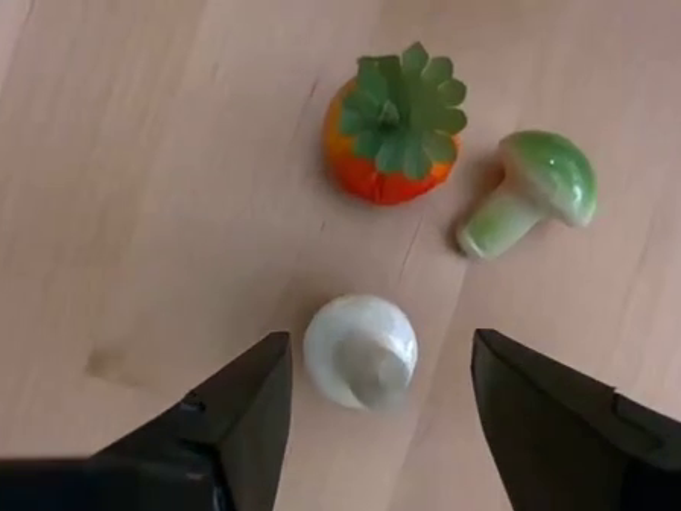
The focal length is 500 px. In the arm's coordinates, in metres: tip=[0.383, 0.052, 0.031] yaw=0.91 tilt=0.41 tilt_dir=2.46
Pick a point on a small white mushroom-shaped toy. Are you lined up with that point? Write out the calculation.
Small white mushroom-shaped toy: pixel (361, 350)
Spot straight below the gripper: (371, 353)
Gap right in the picture ≈ -0.003 m
Gap up in the picture ≈ 0.000 m
Picture right, in the arm's axes = (cos(yaw), sin(yaw)) = (cos(0.91), sin(0.91)) = (0.614, 0.790)
Picture up, in the arm's axes = (-sin(yaw), cos(yaw)) = (-0.790, 0.614)
Move = gap right × picture right + gap up × picture up = -0.003 × (0.614, 0.790) + 0.000 × (-0.790, 0.614) = (-0.002, -0.002) m
Goal = tip + move = (0.383, 0.052) + (-0.002, -0.002) = (0.381, 0.050) m
Length of the move = √((-0.002)² + (-0.002)²) = 0.003 m
Lined up (within 0.02 m)? 0.003 < 0.02, so yes
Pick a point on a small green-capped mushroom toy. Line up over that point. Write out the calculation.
Small green-capped mushroom toy: pixel (531, 192)
Spot straight below the gripper: (371, 353)
Gap right in the picture ≈ 0.039 m
Gap up in the picture ≈ 0.039 m
Picture right, in the arm's axes = (cos(yaw), sin(yaw)) = (cos(0.91), sin(0.91)) = (0.614, 0.790)
Picture up, in the arm's axes = (-sin(yaw), cos(yaw)) = (-0.790, 0.614)
Move = gap right × picture right + gap up × picture up = 0.039 × (0.614, 0.790) + 0.039 × (-0.790, 0.614) = (-0.007, 0.055) m
Goal = tip + move = (0.383, 0.052) + (-0.007, 0.055) = (0.376, 0.107) m
Length of the move = √((-0.007)² + 0.055²) = 0.055 m
Lined up before the move (within 0.02 m)? 0.055 ≥ 0.02, so no
